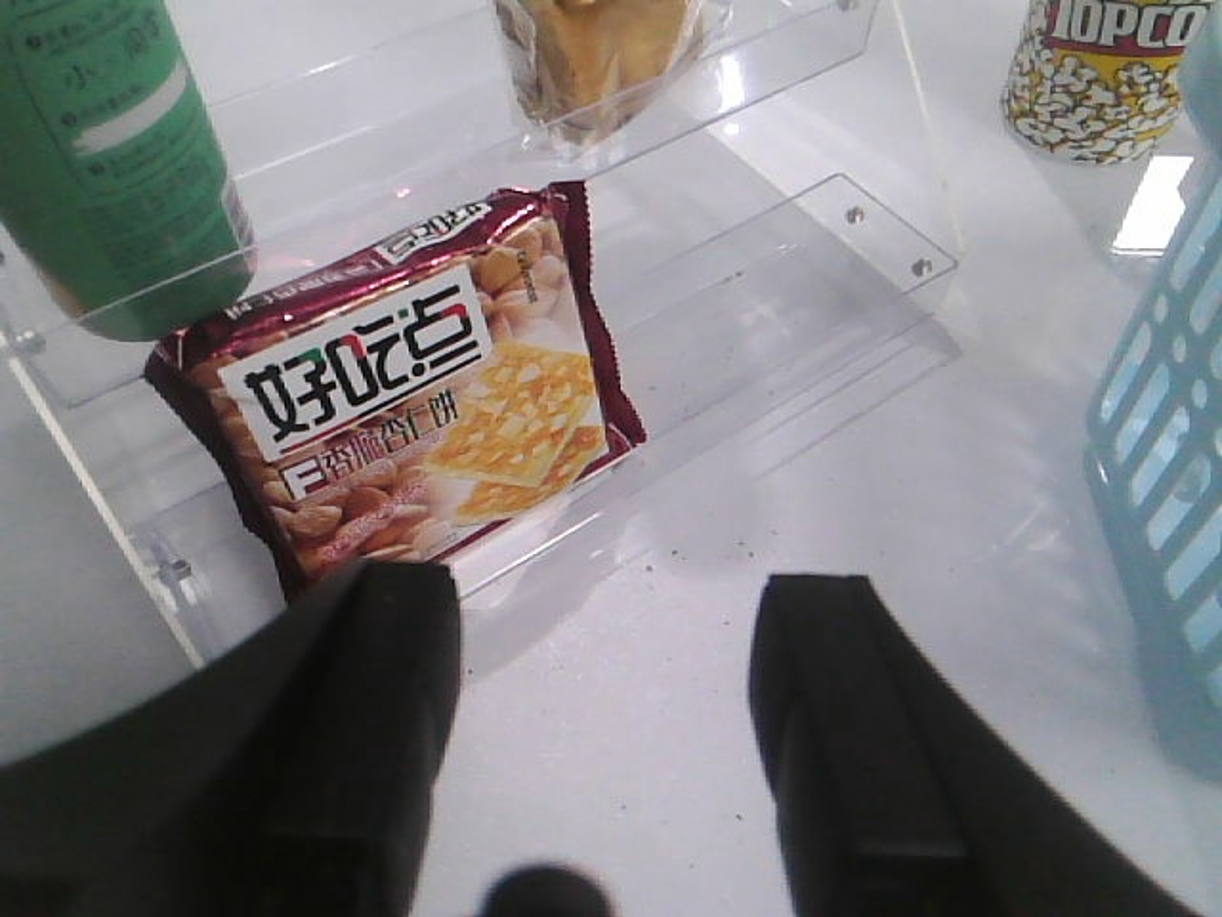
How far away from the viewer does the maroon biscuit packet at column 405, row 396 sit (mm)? It's about 301mm away.
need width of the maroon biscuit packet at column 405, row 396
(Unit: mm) 137mm or so.
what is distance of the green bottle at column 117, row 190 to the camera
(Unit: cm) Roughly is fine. I'd estimate 26cm.
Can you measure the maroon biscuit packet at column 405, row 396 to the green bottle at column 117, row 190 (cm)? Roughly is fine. 10cm or so.
